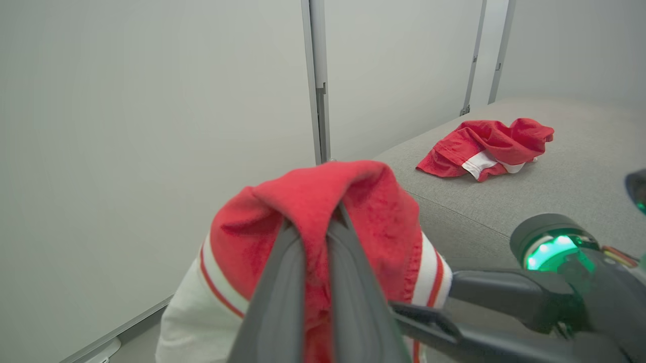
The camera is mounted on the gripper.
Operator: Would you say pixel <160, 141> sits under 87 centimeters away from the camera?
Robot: Yes.
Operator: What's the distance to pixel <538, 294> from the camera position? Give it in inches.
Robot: Approximately 3.8 inches.
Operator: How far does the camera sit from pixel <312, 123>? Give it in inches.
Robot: Approximately 30.4 inches.
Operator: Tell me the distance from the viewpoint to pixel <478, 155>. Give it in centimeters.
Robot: Approximately 46.4 centimeters.
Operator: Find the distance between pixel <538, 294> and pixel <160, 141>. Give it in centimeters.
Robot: Approximately 60.4 centimeters.
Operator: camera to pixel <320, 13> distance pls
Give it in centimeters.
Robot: Approximately 66.5 centimeters.
